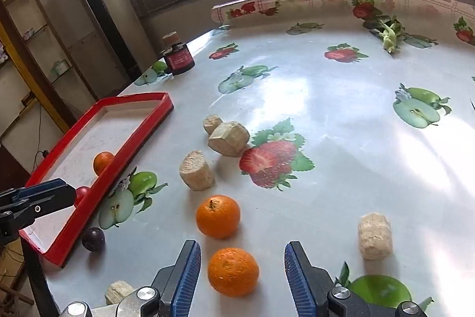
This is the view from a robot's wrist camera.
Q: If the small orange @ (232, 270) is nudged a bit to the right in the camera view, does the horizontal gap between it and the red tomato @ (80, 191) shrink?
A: no
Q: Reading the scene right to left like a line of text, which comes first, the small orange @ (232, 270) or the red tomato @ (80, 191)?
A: the small orange
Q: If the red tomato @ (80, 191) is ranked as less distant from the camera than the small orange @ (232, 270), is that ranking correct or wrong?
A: wrong
